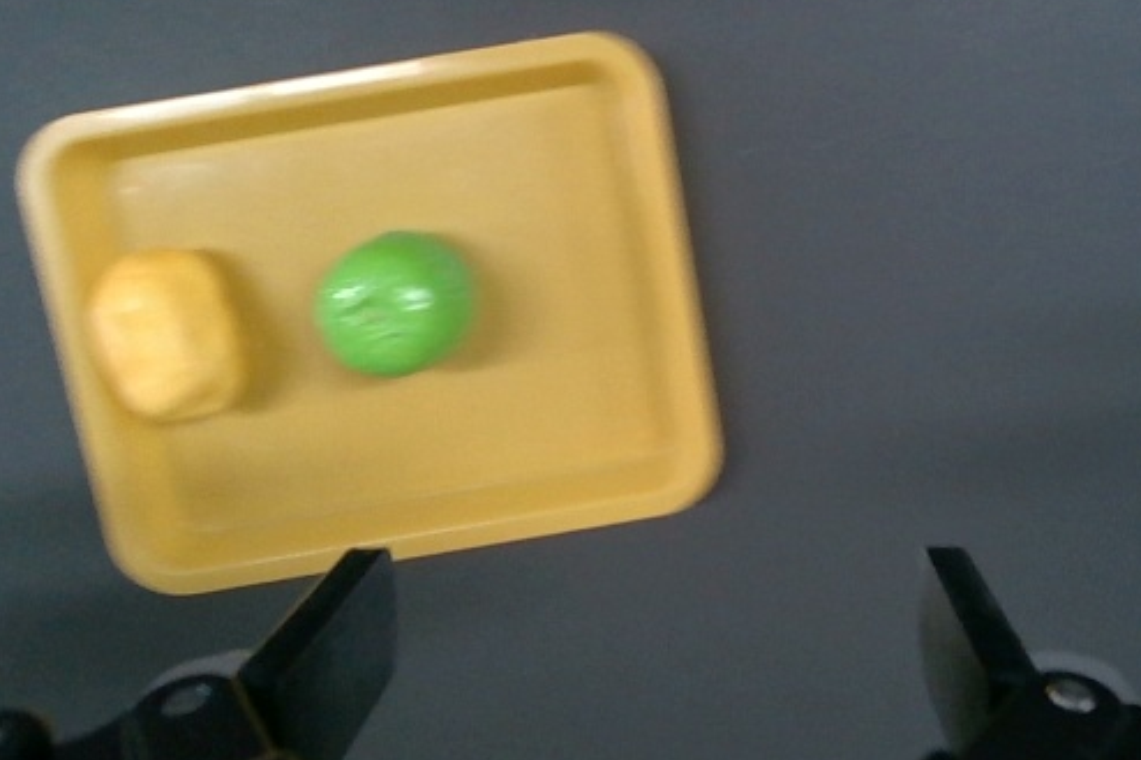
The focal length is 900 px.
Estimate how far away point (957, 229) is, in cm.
51.2
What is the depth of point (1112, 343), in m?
0.526
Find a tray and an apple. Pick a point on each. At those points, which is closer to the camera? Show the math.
Tray: at (525, 151), depth ~ 49.2 cm
Apple: at (398, 301), depth ~ 43.7 cm
Comparison: 43.7 < 49.2
Closer: apple
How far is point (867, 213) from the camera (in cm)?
50.8
